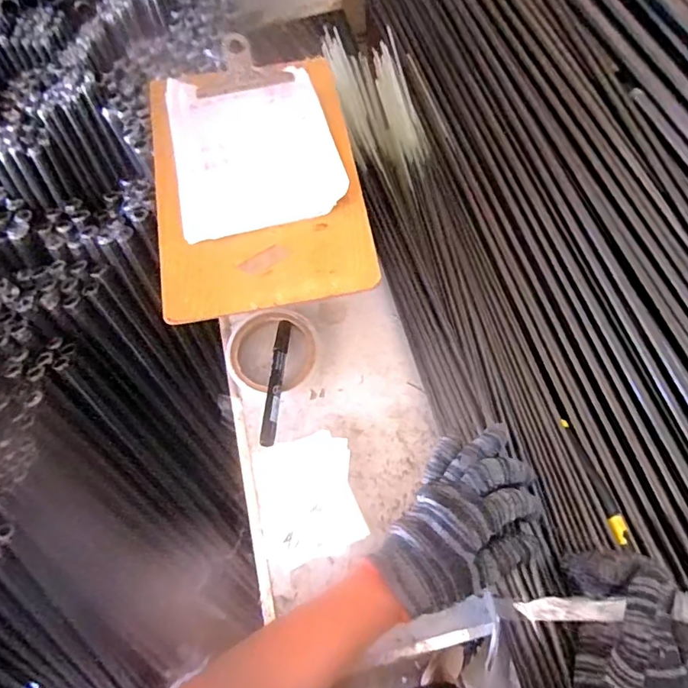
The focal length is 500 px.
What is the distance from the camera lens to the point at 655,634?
29.9cm

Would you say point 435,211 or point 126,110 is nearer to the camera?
point 435,211

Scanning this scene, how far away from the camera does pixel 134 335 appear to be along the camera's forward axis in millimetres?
738

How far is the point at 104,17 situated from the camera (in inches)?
27.16

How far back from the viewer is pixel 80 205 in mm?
701

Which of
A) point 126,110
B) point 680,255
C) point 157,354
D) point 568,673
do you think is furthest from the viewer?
point 157,354

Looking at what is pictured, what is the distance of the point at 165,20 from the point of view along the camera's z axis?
69.3cm

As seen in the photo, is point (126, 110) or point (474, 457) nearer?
point (474, 457)

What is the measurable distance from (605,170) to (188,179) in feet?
1.510

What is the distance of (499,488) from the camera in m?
0.387

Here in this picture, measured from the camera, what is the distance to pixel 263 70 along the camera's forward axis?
0.534 metres

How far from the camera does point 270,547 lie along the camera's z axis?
462mm

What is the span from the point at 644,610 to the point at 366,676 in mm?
1008

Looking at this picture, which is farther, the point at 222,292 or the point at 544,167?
the point at 544,167

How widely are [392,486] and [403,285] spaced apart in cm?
20.4

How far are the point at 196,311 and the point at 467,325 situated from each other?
26.3 cm

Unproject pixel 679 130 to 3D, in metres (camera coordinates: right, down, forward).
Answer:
(0.387, -0.245, 0.558)

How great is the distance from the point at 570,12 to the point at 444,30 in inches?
6.58

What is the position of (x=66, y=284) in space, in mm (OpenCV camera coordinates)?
(-365, -78, 677)

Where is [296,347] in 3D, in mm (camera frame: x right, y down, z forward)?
(-49, 5, 529)

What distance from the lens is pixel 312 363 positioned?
527 millimetres

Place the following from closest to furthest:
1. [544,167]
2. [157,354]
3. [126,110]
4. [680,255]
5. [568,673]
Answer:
1. [568,673]
2. [680,255]
3. [544,167]
4. [126,110]
5. [157,354]

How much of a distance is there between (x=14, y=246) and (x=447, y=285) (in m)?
0.574
